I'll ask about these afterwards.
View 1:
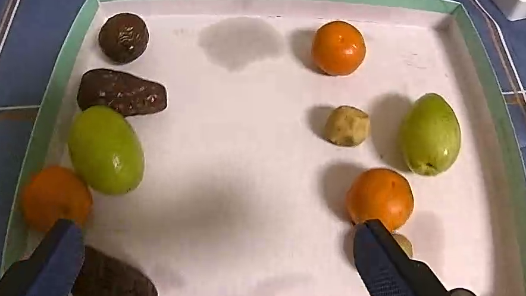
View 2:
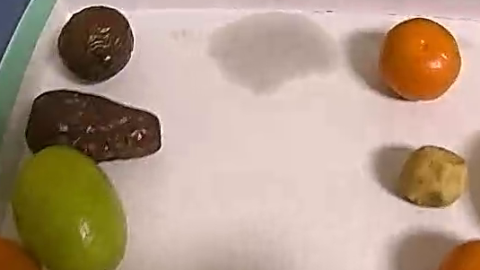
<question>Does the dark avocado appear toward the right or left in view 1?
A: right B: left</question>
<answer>B: left</answer>
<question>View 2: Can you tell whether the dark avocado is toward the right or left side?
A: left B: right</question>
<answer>A: left</answer>
